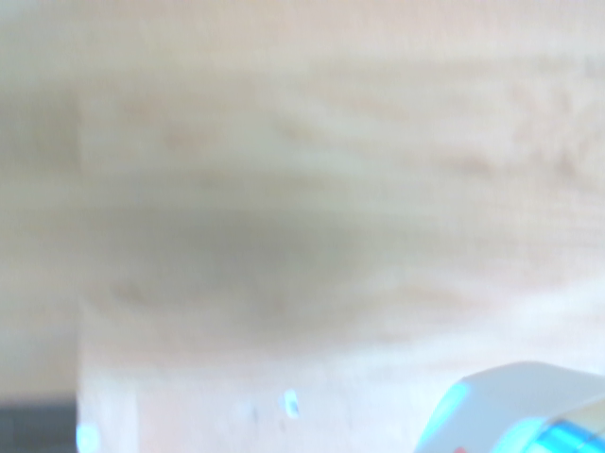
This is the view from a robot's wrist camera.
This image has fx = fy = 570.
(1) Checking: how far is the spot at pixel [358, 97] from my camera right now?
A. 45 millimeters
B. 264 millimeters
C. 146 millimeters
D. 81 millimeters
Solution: B
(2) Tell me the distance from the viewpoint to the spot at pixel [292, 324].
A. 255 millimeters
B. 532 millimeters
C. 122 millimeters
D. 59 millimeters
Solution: A
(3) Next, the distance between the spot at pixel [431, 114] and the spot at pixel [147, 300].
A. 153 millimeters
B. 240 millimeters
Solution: A
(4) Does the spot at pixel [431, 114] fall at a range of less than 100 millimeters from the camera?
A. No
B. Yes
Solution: A
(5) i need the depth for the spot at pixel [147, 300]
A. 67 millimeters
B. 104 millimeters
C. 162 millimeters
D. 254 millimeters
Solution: D
